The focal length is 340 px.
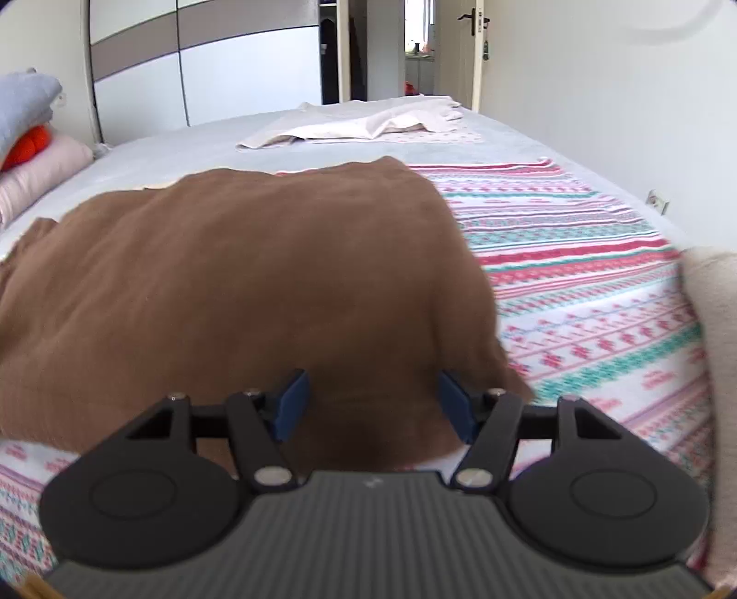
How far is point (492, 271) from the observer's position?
29.3 cm

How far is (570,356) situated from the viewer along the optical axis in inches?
8.39

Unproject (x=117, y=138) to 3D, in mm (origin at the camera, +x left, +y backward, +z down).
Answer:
(1729, -1641, -1108)

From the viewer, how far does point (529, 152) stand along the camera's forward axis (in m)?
0.604

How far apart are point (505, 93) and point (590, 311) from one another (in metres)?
1.725

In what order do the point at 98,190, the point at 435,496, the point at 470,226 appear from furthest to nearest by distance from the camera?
the point at 98,190 > the point at 470,226 > the point at 435,496

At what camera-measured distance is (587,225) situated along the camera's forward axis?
36.0 centimetres

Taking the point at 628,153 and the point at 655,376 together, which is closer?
the point at 655,376

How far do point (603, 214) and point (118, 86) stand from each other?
2.567 meters

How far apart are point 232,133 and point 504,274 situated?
89.4 centimetres

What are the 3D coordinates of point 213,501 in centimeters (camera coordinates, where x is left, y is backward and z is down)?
(2.8, -4.7, 3.5)

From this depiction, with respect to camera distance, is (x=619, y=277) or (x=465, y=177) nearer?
(x=619, y=277)

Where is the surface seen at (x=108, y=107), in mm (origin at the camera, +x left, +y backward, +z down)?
(1764, -1484, -1296)

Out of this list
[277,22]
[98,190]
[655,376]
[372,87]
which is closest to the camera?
[655,376]

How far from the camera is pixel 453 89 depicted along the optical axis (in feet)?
6.214

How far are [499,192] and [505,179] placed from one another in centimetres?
6.4

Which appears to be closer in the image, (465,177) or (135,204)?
(135,204)

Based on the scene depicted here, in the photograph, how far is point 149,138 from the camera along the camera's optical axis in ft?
3.492

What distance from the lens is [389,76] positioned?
3.029 meters

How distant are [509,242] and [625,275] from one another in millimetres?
135

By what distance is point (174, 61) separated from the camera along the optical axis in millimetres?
1423

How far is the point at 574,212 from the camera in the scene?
0.386 m

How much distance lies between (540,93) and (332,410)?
1677mm
